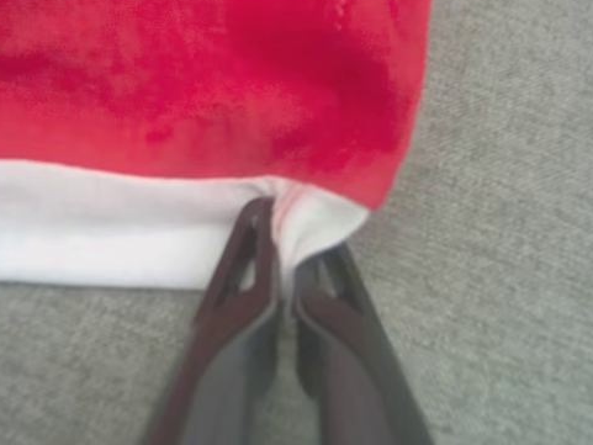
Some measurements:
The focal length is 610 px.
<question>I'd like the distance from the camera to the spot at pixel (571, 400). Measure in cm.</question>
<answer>10.0cm</answer>
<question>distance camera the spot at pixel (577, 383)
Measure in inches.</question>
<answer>4.0in</answer>
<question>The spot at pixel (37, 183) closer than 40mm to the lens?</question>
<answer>No</answer>
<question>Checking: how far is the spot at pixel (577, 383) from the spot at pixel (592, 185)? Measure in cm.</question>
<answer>3.8cm</answer>
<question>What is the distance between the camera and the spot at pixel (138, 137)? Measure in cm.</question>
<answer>9.9cm</answer>
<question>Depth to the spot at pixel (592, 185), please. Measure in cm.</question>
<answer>11.8cm</answer>
